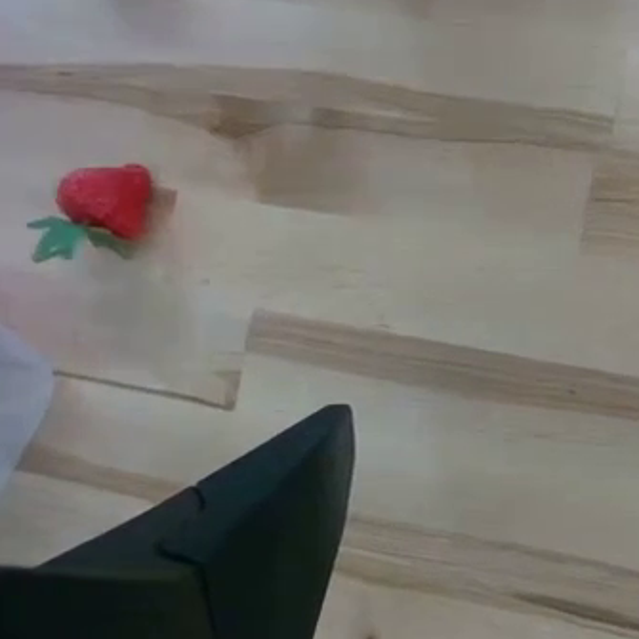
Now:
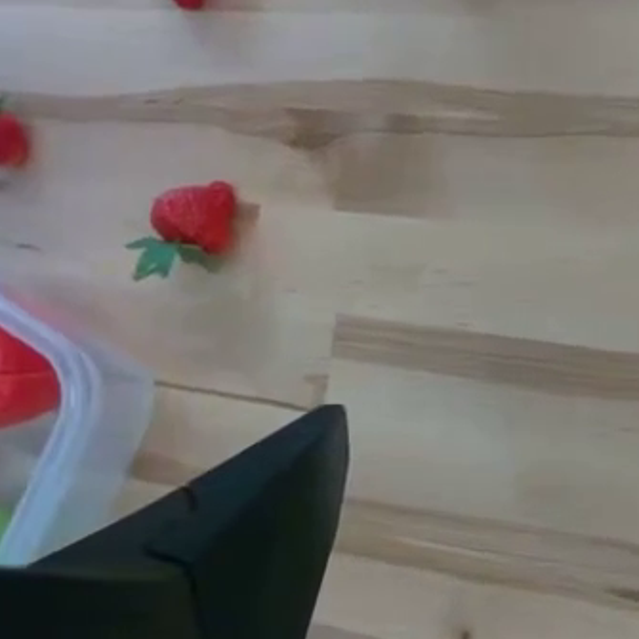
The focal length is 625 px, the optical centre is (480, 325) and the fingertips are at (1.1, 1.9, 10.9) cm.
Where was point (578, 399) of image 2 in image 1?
[495, 405]
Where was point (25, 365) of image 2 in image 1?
out of view
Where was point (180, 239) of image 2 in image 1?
[88, 221]
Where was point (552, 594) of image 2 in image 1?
[459, 598]
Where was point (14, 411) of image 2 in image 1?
out of view
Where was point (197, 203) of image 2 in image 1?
[109, 185]
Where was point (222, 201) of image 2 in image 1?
[137, 185]
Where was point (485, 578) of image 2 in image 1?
[393, 582]
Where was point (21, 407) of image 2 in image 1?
out of view
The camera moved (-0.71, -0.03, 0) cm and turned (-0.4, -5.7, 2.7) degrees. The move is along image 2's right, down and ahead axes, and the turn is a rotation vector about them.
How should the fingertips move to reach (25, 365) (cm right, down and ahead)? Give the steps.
Match in image 1: out of view, so can't triangulate
Depth by eye ≈ 24.5 cm
Right of the camera ≈ -18.1 cm
Down from the camera ≈ 1.6 cm
Offset = (right, down, depth) - fingertips = (-18.1, 1.6, 24.5) - (1.1, 1.9, 10.9) = (-19.2, -0.3, 13.6) cm
Between the fingers? no
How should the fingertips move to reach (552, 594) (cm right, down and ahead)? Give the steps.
Match in image 1: (459, 598)
Lens distortion: small
Corrected for the turn = (459, 598) rotated by (0.4, 5.7, -2.7) degrees = (534, 593)
Disparity in x = 534 - 552 = -18 px
Pixels from centre = 534 - 480 = 54 px
Depth = (focal length × move right - pixels from centre × move ahead) / disparity = (625 × (-0.71) - 54 × 0) / (-18) = (-443.75 - 0) / (-18) = -443.75 / (-18) = 24.7 cm
Right of the camera = (x - centre x) × depth / focal length = (552 - 480) × 24.7 / 625 = 2.8 cm
Down from the camera = (y - centre y) × depth / focal length = (594 - 325) × 24.7 / 625 = 10.6 cm
Offset = (right, down, depth) - fingertips = (2.8, 10.6, 24.7) - (1.1, 1.9, 10.9) = (1.7, 8.7, 13.8) cm
Between the fingers? no
